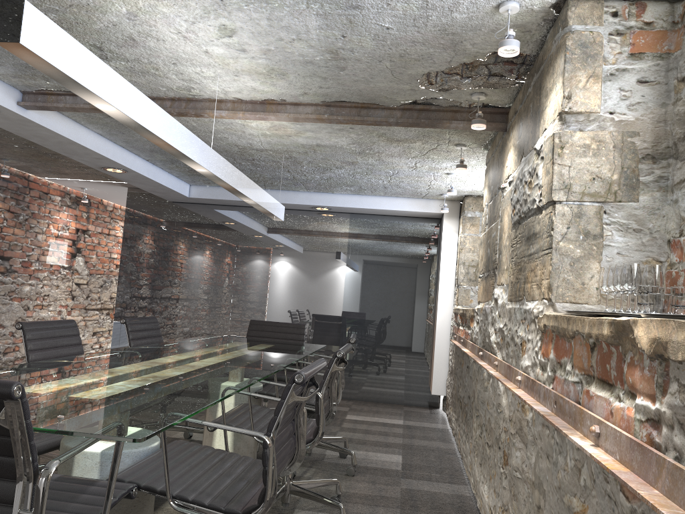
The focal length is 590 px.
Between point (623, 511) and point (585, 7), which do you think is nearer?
point (623, 511)

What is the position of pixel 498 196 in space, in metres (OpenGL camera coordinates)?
(0.87, 0.34, -3.32)

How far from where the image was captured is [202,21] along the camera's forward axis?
2.43m

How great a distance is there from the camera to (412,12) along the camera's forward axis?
2.22 m

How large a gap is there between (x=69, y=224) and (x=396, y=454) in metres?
3.79

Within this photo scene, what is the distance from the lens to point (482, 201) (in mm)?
5664

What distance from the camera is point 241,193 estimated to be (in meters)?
3.46

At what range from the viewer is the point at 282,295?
654cm

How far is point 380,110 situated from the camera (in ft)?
10.9

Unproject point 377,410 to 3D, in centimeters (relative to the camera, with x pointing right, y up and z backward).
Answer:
(35, -151, -584)

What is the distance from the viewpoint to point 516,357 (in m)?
2.41

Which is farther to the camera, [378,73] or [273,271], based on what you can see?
[273,271]

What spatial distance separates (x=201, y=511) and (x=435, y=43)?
6.44 ft

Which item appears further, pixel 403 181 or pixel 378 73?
pixel 403 181

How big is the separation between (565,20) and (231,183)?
187 centimetres

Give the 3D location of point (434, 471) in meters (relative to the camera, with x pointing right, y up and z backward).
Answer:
(0.60, -1.39, -3.84)

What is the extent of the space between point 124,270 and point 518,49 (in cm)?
567

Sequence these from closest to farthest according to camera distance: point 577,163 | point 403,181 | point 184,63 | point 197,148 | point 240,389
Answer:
1. point 577,163
2. point 240,389
3. point 197,148
4. point 184,63
5. point 403,181

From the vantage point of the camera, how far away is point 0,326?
4.85 m

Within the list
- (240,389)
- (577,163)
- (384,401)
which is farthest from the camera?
(384,401)

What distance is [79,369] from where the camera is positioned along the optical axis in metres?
2.30

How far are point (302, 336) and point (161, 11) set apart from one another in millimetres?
2956

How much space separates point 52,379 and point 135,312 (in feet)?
16.0
